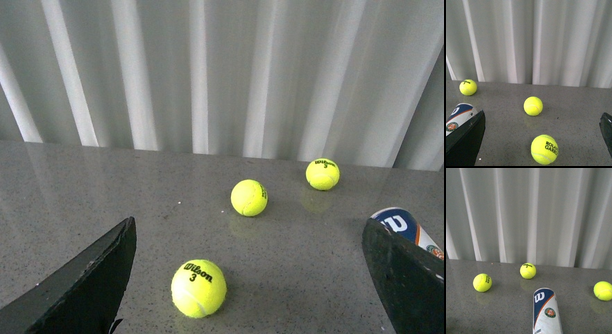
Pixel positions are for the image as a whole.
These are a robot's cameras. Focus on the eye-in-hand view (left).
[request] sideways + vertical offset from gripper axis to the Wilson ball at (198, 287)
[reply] left: 3.5 cm / down: 20.6 cm
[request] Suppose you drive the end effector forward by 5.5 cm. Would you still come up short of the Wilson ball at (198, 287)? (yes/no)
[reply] yes
